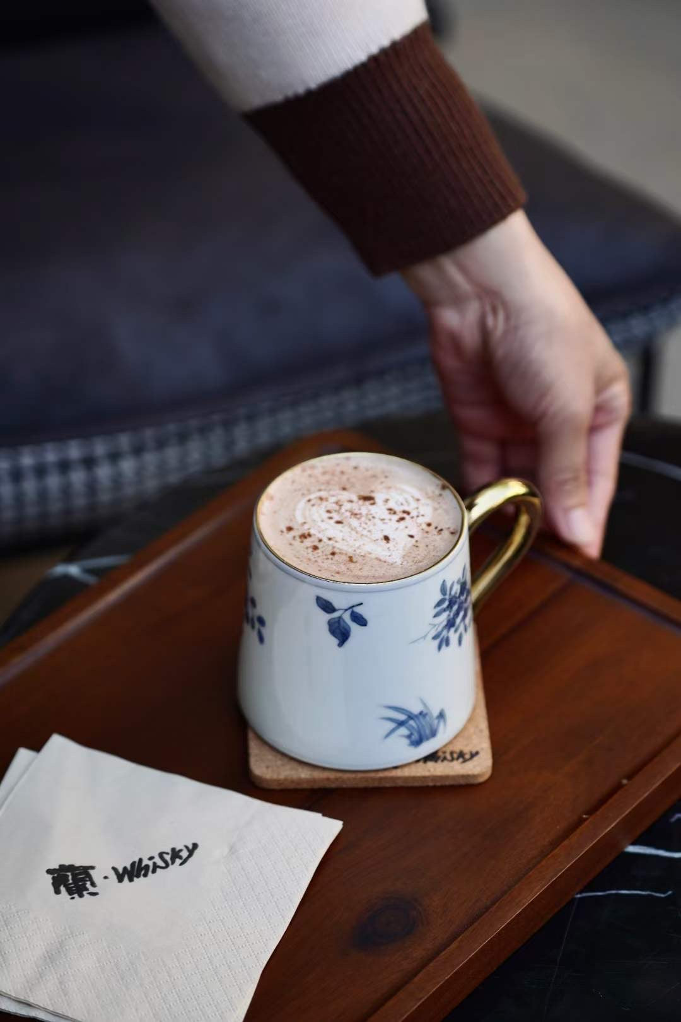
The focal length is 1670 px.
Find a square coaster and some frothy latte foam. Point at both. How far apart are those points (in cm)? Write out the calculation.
Square coaster: pixel (424, 771), depth: about 63.4 cm
Frothy latte foam: pixel (359, 517), depth: about 61.8 cm
Difference across the image: about 10.0 cm
Depth difference = 63.4 - 61.8 = 1.6 cm
Total distance = sqrt(difference across the image^2 + depth difference^2) = sqrt(10.0^2 + 1.6^2) = 10.1 cm
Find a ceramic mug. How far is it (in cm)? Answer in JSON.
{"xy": [372, 645], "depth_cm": 59.5}
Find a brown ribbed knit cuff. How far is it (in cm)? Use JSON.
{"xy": [395, 156], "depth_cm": 76.0}
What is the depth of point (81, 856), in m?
0.604
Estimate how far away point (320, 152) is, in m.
0.767
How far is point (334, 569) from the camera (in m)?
0.594
